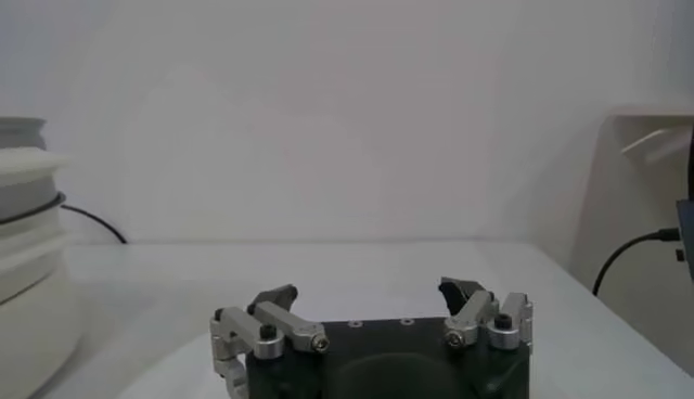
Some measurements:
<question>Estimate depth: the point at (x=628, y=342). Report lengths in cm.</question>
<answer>33.1 centimetres</answer>
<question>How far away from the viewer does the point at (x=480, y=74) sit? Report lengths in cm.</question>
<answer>53.2 centimetres</answer>
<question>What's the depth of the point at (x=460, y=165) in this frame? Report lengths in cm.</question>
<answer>57.6 centimetres</answer>
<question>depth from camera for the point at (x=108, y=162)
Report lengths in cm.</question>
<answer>61.2 centimetres</answer>
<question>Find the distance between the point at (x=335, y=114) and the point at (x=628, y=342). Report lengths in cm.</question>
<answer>45.7 centimetres</answer>
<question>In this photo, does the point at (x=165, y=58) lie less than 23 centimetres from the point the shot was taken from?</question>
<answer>no</answer>
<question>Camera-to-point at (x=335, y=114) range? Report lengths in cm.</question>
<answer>56.4 centimetres</answer>
